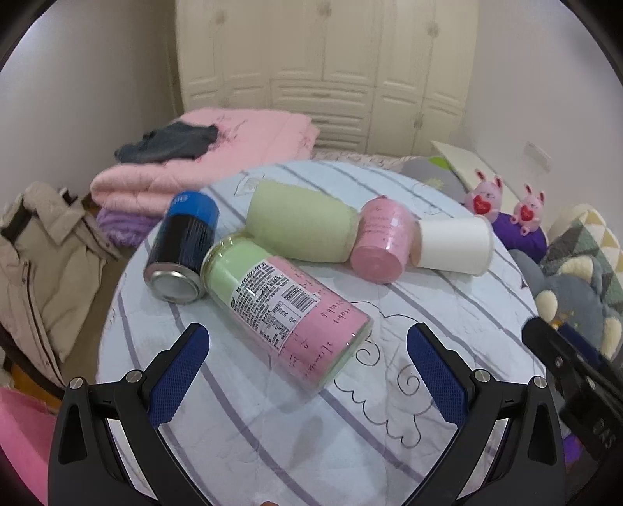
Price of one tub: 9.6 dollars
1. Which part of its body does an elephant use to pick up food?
Its trunk
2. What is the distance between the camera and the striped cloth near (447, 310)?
That's 219 millimetres.
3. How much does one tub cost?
One tub costs 9.6 dollars.
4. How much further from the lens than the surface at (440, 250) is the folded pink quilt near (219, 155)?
That's about 593 millimetres.
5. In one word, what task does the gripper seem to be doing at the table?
Grasping
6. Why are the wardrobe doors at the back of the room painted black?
The wardrobe doors are not black; they are a cream or off-white colour.
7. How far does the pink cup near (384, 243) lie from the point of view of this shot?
212 millimetres, roughly.
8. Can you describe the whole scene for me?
A gripper with two blue-padded jaws reaches over a round table with a striped white cover, where several cups and containers lie or stand. Behind it are a folded pink quilt and a pale wardrobe. Clothes hang on the left, and soft toys sit on the right.
